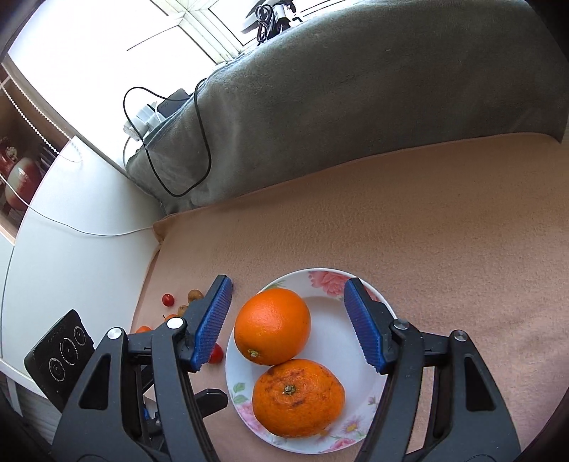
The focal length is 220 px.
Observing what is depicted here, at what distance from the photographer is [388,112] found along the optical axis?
0.188 metres

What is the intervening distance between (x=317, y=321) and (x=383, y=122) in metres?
0.218

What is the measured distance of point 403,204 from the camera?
209 mm

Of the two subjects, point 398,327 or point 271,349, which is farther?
point 271,349

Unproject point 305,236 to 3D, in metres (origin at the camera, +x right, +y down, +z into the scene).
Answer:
(0.024, 0.014, 0.269)

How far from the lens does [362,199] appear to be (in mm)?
243

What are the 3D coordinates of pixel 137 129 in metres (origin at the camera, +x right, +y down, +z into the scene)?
(-0.271, -0.175, 0.305)

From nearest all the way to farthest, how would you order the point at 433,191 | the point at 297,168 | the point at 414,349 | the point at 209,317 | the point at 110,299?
the point at 414,349
the point at 209,317
the point at 433,191
the point at 297,168
the point at 110,299

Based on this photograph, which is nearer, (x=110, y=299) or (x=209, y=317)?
(x=209, y=317)

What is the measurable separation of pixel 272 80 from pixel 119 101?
540mm

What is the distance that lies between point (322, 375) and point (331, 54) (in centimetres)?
26.5

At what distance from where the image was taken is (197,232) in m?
0.436

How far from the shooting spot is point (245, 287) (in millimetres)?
284

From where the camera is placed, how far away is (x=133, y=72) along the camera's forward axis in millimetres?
425

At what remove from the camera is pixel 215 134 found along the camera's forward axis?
10.51 inches

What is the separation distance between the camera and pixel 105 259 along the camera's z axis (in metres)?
0.394

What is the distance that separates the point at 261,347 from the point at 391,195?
0.198 m

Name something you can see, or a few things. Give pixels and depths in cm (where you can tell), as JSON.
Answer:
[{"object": "peach-coloured cloth", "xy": [426, 220], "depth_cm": 18.6}, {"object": "white counter", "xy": [71, 263]}]
